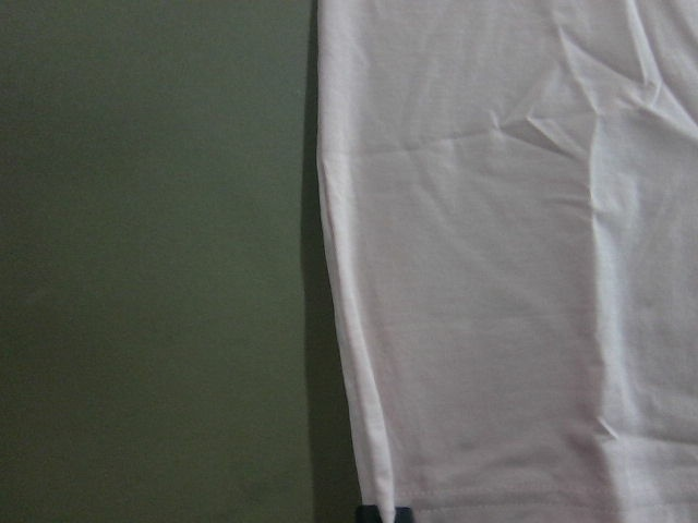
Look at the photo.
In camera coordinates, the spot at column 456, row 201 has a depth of 182 mm.
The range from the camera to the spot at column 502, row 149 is 187 mm.
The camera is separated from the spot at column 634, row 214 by 192 mm.
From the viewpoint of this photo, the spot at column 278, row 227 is 172 mm away.
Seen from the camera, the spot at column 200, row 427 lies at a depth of 163 mm.
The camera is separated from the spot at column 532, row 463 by 177 mm.
